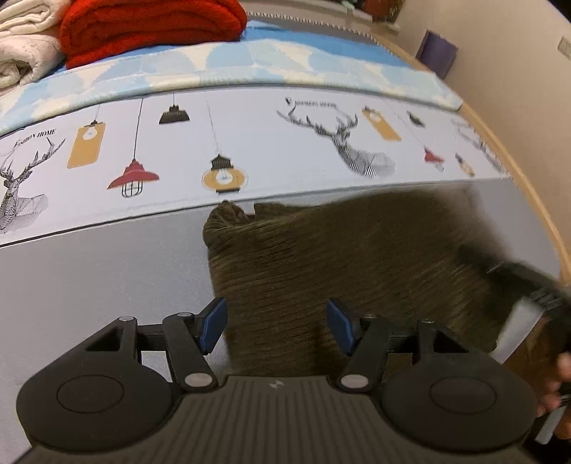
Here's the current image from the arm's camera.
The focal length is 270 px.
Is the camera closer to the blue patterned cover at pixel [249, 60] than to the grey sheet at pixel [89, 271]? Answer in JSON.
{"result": false}

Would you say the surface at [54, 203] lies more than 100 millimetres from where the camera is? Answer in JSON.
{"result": true}

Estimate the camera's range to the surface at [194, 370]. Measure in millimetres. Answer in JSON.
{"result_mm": 64}

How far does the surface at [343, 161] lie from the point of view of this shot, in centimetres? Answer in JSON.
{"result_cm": 46.0}

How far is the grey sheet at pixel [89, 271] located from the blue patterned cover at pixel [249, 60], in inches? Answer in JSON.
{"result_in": 25.8}

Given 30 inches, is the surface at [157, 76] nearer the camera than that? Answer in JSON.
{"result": true}

